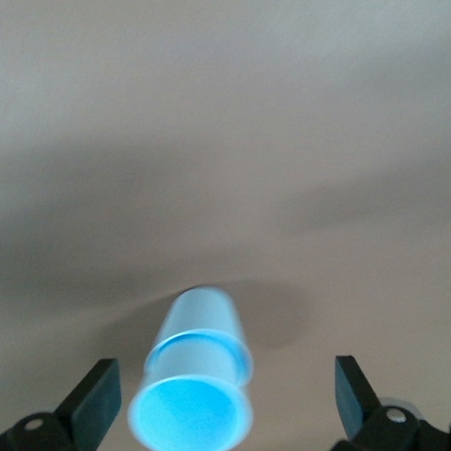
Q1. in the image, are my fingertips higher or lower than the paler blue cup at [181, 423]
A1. higher

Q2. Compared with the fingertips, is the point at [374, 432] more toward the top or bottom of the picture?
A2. bottom

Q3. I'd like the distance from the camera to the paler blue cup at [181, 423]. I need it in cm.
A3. 24.0

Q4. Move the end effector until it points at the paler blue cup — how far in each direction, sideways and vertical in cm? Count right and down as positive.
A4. [-3.7, +7.7]

